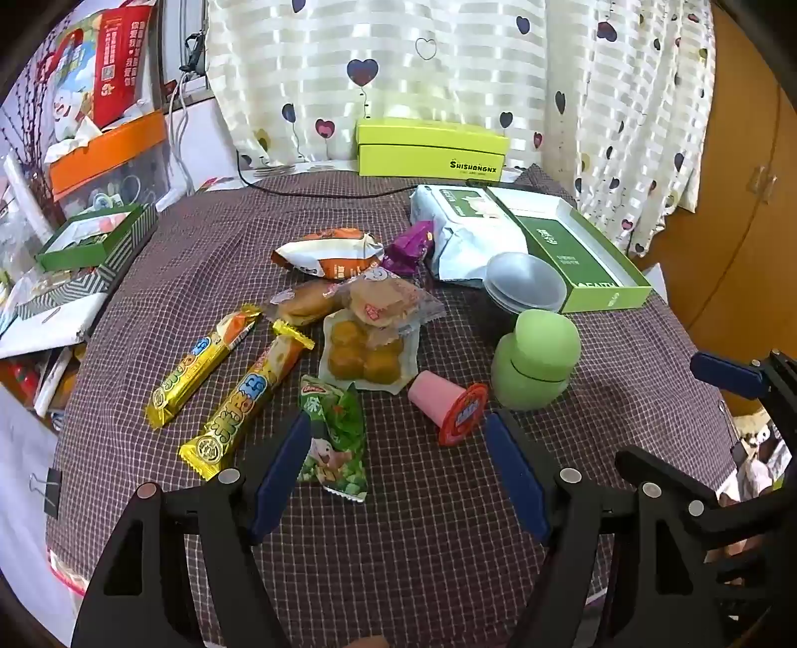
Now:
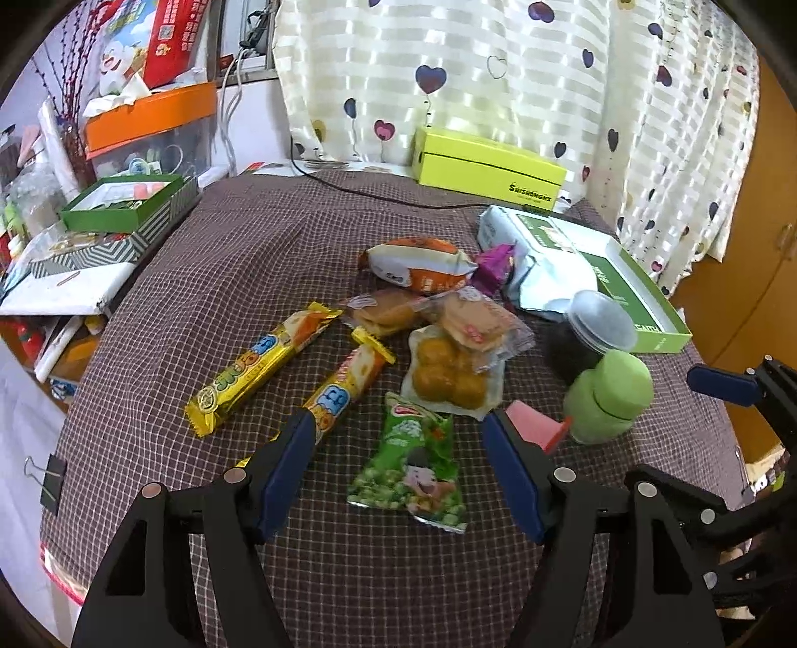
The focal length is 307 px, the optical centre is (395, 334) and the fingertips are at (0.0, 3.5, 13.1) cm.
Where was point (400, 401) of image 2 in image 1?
[312, 381]
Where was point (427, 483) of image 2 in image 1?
[323, 453]
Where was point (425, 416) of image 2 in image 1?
[329, 394]
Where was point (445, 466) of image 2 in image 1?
[350, 439]
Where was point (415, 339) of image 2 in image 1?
[328, 324]
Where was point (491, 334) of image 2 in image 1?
[391, 309]
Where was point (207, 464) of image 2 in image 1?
[163, 453]
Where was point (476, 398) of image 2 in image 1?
[390, 373]
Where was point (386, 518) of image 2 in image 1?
[303, 489]
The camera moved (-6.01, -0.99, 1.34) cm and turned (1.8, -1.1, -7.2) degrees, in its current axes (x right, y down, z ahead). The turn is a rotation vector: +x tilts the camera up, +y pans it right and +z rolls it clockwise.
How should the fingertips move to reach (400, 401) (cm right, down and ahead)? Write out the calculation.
Match in image 1: (312, 381)
Lens distortion: small
With the camera's turn undone = (312, 381) rotated by (-1.8, 1.1, 7.2) degrees = (312, 380)
Parallax in x = 312 - 400 = -88 px
Pixels from centre = 312 - 395 = -83 px
Depth = (focal length * move right - pixels from centre * move ahead) / parallax = (307 * (-6.01) - (-83) * 1.34) / (-88) = (-1845.07 - (-111.22)) / (-88) = -1733.85 / (-88) = 19.7 cm
Right of the camera = (x - centre x) * depth / focal length = (400 - 395) * 19.7 / 307 = 0.3 cm
Down from the camera = (y - centre y) * depth / focal length = (401 - 334) * 19.7 / 307 = 4.3 cm
From the fingertips = (right, down, depth) - fingertips = (0.3, 4.3, 19.7) - (0.0, 3.5, 13.1) = (0.3, 0.8, 6.6) cm
Is that point where the fingertips would close? no
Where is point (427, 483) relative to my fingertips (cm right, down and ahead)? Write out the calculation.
Match in image 1: (323, 453)
Lens distortion: too large to triangulate
Depth by eye: about 14.1 cm
Right of the camera: about 1.6 cm
Down from the camera: about 7.5 cm
From the fingertips = (right, down, depth) - fingertips = (1.6, 7.5, 14.1) - (0.0, 3.5, 13.1) = (1.6, 4.0, 1.0) cm
Is that point where the fingertips would close? no
